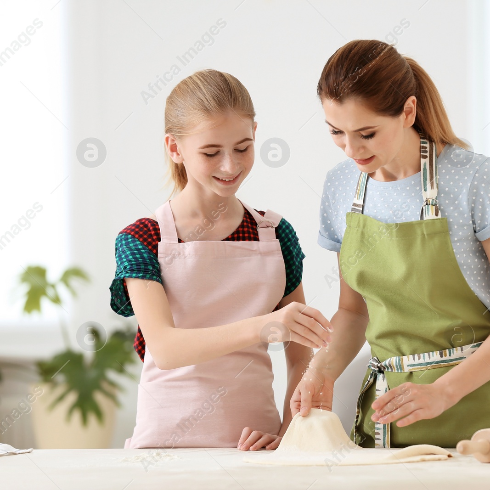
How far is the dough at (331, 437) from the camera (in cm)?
283.1
